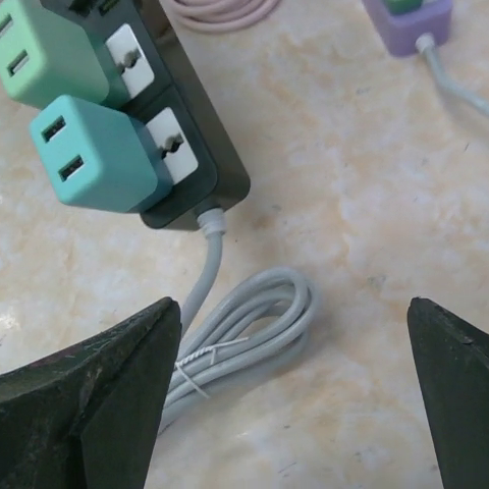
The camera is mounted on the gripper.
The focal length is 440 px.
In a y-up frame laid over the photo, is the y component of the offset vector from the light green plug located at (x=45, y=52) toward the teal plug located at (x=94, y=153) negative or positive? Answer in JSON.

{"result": "negative"}

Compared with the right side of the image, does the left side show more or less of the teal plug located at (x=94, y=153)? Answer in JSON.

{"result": "more"}

